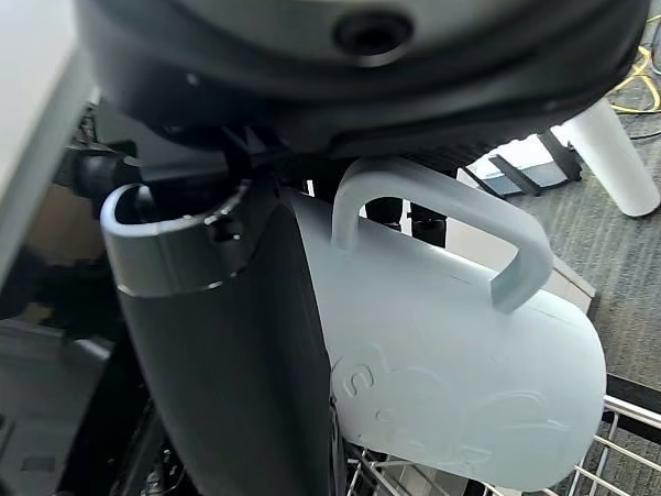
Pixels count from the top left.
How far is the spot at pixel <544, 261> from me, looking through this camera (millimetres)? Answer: 92 mm
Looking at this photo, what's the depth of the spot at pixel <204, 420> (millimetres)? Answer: 61 mm
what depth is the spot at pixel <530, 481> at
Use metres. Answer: 0.109 m
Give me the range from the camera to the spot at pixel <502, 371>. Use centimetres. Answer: 10.1 cm
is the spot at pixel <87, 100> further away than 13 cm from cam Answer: yes
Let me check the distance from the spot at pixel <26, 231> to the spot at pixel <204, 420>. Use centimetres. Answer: 18.4 cm
